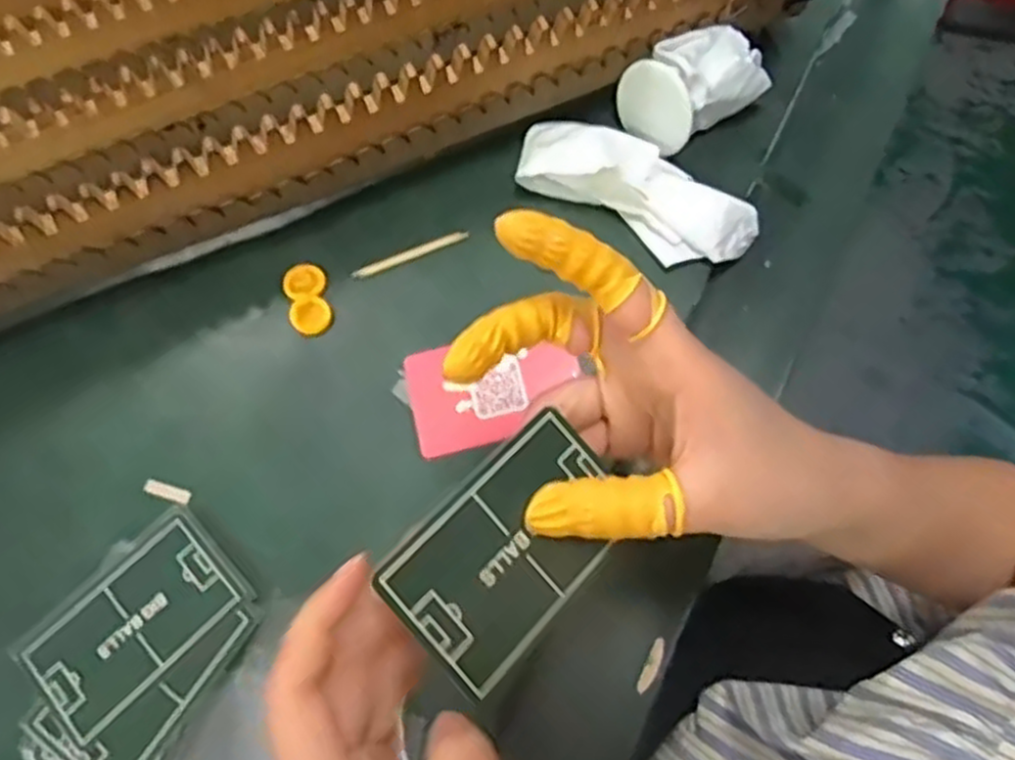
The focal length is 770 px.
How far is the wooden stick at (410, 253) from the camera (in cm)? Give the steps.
Edges: (352, 278), (468, 233)
Real size ≈ 6.7 cm
Size in the image = √((468 − 352)² + (278 − 233)²) = 124 px
Depth = focal length × real size / size in the image = 770 × 6.7 / 124 = 41.6 cm
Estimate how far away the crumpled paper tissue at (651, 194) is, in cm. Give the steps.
Edges: (527, 131), (745, 252)
Real size ≈ 13.6 cm
Size in the image = √((745 − 527)² + (252 − 131)²) = 249 px
Depth = focal length × real size / size in the image = 770 × 13.6 / 249 = 42.1 cm
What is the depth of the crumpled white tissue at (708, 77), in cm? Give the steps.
Edges: (687, 31), (734, 115)
Real size ≈ 5.5 cm
Size in the image = √((734 − 687)² + (115 − 31)²) = 96 px
Depth = focal length × real size / size in the image = 770 × 5.5 / 96 = 44.1 cm
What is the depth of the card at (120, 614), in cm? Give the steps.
Edges: (47, 698), (215, 550)
Real size ≈ 9.8 cm
Size in the image = √((215 − 47)² + (698 − 550)²) = 224 px
Depth = focal length × real size / size in the image = 770 × 9.8 / 224 = 33.7 cm
